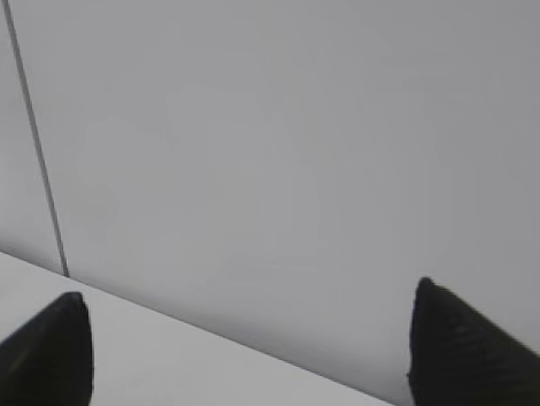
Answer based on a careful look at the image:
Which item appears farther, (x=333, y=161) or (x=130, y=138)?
(x=130, y=138)

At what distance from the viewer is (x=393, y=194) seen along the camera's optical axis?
1.056 ft

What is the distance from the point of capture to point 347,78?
299mm

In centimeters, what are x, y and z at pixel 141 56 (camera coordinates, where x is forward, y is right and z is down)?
(36.1, -8.2, -9.4)

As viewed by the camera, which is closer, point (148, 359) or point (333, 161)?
point (333, 161)

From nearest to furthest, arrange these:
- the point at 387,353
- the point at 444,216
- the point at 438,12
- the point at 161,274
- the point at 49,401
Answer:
the point at 49,401
the point at 438,12
the point at 444,216
the point at 387,353
the point at 161,274

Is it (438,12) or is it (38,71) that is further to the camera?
(38,71)

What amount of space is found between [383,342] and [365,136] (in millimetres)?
151

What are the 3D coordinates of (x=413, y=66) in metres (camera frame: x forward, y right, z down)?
(0.279, 0.070, -0.067)

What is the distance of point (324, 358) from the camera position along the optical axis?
1.372 feet

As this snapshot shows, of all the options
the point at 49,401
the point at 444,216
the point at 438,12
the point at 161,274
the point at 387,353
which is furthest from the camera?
the point at 161,274

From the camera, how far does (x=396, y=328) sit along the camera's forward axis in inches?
14.60

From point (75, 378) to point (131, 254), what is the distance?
0.38 m

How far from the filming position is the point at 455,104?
0.914 feet

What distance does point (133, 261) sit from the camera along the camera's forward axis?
1.564 ft

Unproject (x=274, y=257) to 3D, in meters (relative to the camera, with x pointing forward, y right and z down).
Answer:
(0.393, 0.003, 0.038)

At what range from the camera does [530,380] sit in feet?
0.27

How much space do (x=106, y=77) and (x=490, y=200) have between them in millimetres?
258

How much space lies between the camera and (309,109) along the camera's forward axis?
32.0 cm

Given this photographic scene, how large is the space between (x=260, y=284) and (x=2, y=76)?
0.857 feet

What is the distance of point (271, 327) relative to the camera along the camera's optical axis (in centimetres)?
43.1

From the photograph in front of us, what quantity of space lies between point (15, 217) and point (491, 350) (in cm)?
52.6

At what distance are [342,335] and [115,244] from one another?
0.681 feet
